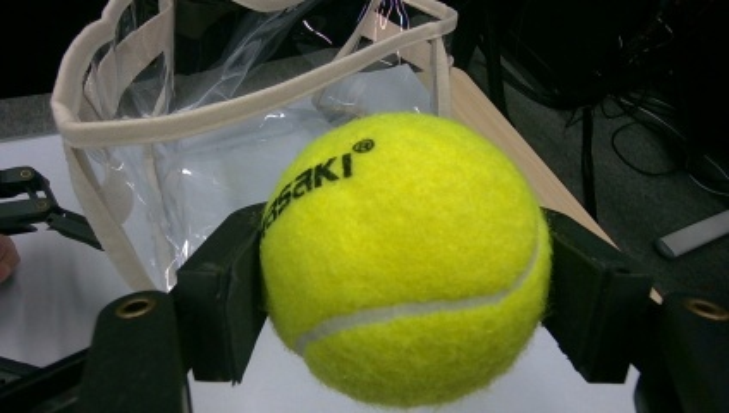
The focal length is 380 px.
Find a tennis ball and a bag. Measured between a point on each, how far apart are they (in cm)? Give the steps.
Tennis ball: at (406, 248), depth ≈ 6.3 cm
Bag: at (183, 136), depth ≈ 14.7 cm
Gap across the image ≈ 8.6 cm
Depth gap = 14.7 - 6.3 = 8.4 cm
Total distance = sqrt(gap across the image^2 + depth gap^2) = sqrt(8.6^2 + 8.4^2) = 12.0 cm
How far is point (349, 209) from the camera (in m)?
0.068
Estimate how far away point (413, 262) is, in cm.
6.3
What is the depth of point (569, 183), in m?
1.321
